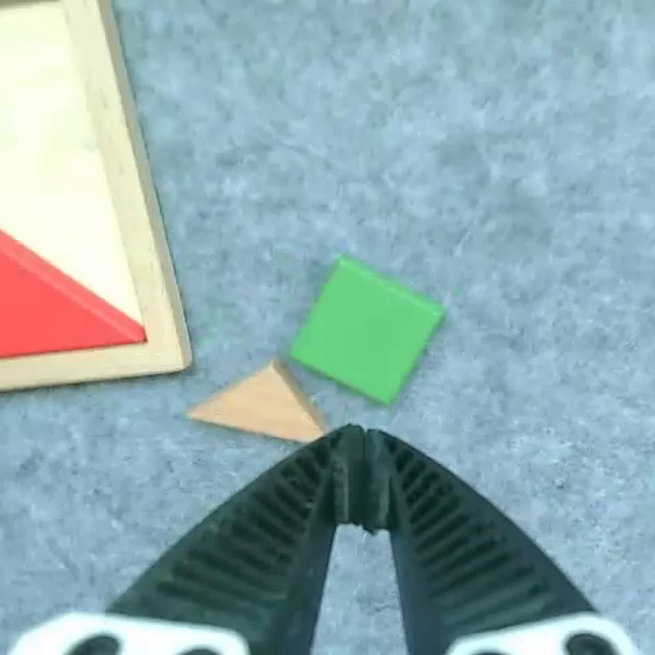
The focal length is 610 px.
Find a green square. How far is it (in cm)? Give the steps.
Location: (366, 333)
Opposite edges: (315, 304), (416, 359)
Span in pixels = √((416 − 315)² + (359 − 304)²) = 115 px
True span ≈ 3.4 cm
Depth = focal length × true span ÷ span in pixels = 610 × 3.4 ÷ 115 = 18.0 cm
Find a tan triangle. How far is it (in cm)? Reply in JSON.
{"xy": [266, 403], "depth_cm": 19.0}
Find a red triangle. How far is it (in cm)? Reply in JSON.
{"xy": [17, 306], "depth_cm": 18.3}
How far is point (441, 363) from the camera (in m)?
0.196
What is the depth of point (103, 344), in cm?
18.5
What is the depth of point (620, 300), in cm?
18.9
